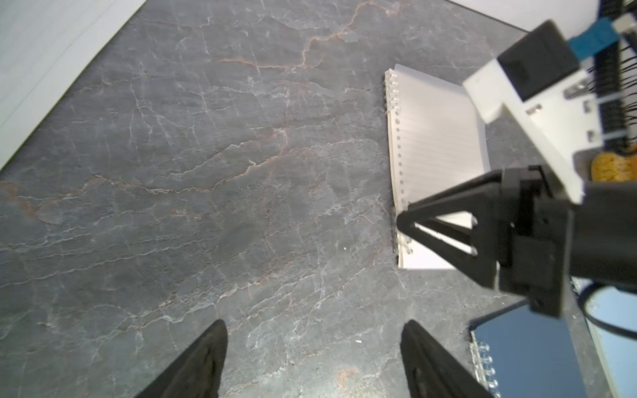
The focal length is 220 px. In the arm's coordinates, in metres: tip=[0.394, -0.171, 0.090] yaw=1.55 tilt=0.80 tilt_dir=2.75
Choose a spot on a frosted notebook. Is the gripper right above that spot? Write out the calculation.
Frosted notebook: pixel (439, 156)
Spot straight below the gripper: (278, 299)
Offset right in the image: about 0.184 m
Offset up in the image: about 0.139 m
Image right, in the arm's axes = (cos(yaw), sin(yaw)) = (cos(1.55), sin(1.55)) = (0.021, 1.000)
Image up, in the arm's axes = (-sin(yaw), cos(yaw)) = (-1.000, 0.021)
Move = offset right * image right + offset up * image up = 0.184 * (0.021, 1.000) + 0.139 * (-1.000, 0.021) = (-0.135, 0.187) m
New position = tip + move = (0.394, -0.171) + (-0.135, 0.187) = (0.259, 0.016) m
Distance to move = sqrt((-0.135)^2 + 0.187^2) = 0.231 m
Lined up (within 0.02 m)? 0.231 >= 0.02, so no
